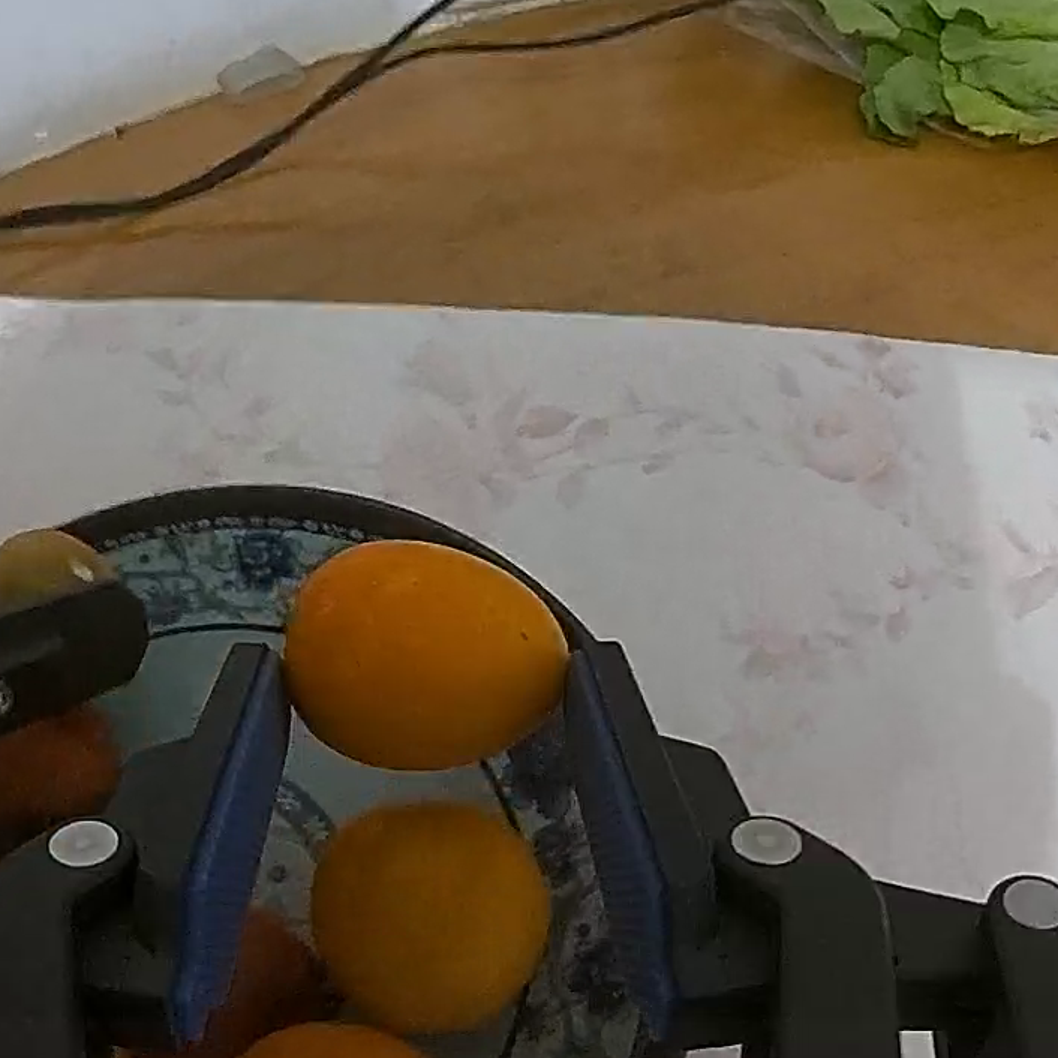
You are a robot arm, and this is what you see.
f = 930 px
7.6 centimetres wide hole, the orange pass or not
Answer in JSON.

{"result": true}

Which is nearest the camera out of the table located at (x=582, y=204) and the white flowery cloth? Answer in JSON.

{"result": "white flowery cloth"}

depth from camera for the orange
Measure in cm. Answer in JSON.

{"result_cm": 11.2}

